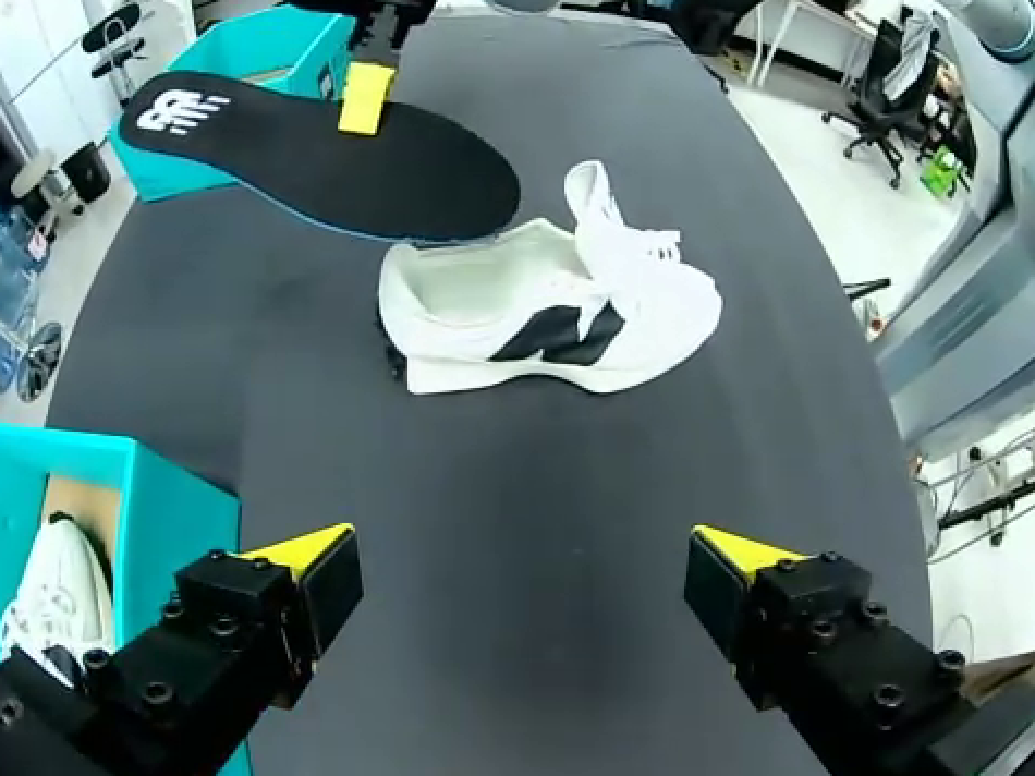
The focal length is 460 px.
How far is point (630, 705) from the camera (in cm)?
26.4
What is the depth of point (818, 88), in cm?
267.3
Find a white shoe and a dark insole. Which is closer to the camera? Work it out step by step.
White shoe: pixel (600, 306), depth ≈ 33.3 cm
Dark insole: pixel (425, 184), depth ≈ 23.7 cm
Compare the depths: 23.7 < 33.3
Answer: dark insole
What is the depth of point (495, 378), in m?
0.37
